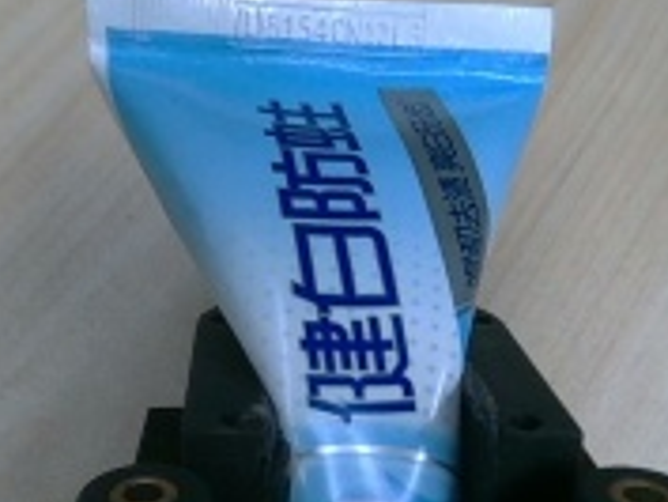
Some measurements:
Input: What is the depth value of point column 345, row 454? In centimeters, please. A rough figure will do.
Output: 8 cm.
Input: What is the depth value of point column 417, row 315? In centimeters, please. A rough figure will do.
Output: 9 cm.
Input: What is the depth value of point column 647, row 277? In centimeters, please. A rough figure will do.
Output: 15 cm.
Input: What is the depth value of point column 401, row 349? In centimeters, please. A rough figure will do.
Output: 8 cm.
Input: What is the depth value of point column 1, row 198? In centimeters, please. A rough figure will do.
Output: 14 cm.
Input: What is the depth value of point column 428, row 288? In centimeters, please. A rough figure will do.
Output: 9 cm.
